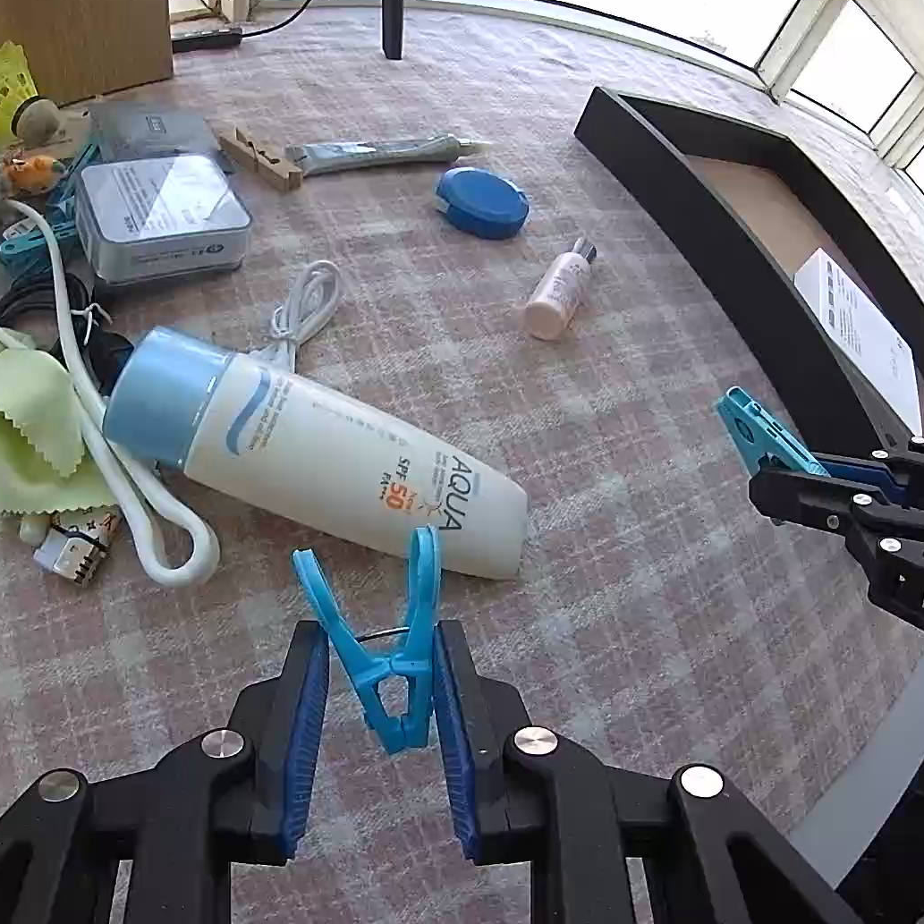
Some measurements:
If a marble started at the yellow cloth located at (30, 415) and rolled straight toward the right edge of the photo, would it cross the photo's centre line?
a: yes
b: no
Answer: a
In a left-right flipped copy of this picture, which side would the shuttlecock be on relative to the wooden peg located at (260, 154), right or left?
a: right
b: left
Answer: a
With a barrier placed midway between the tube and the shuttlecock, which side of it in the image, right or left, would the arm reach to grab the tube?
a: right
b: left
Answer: a
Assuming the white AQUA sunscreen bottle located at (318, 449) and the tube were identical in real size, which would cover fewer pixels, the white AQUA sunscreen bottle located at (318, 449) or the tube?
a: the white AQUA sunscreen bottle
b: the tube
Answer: b
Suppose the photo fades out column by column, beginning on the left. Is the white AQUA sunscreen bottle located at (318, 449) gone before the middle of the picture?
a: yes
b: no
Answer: a
